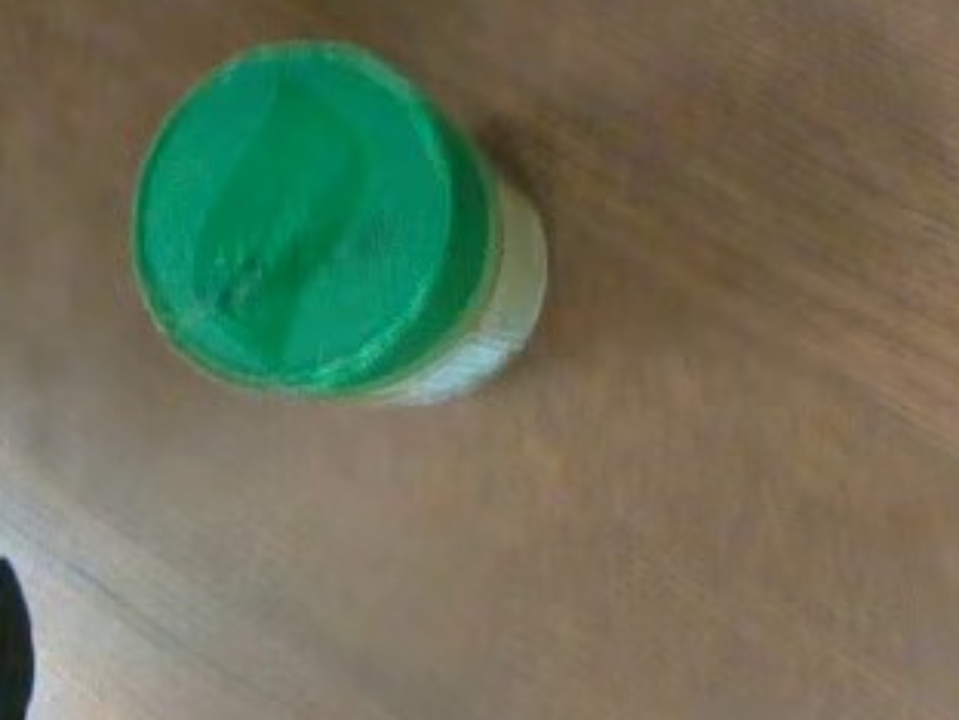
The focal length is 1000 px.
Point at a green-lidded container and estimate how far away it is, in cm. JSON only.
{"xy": [339, 241], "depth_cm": 18.1}
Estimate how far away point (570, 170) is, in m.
0.259
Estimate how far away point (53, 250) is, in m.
0.296
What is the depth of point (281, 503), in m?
0.267
